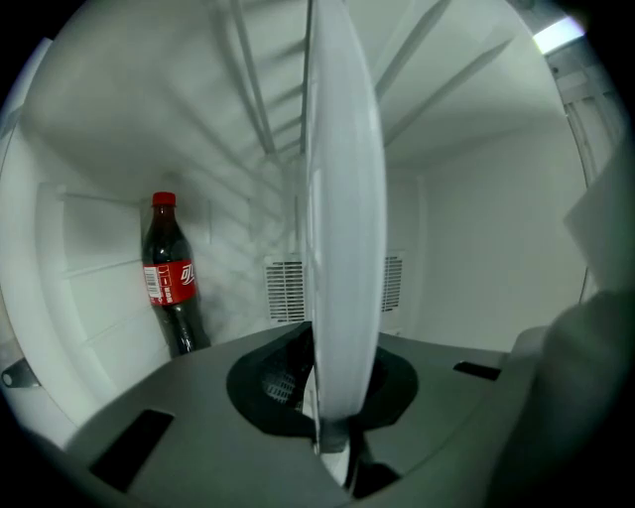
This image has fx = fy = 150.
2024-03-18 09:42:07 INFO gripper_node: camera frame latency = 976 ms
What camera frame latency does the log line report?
976 ms
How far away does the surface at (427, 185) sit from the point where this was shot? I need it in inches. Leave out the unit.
6.8
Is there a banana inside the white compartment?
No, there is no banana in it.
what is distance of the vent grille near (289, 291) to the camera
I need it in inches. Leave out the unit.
7.5
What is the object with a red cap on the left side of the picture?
A bottle of cola
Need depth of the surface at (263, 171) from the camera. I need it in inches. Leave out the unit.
6.6
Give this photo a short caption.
Cola bottle in a white fridge
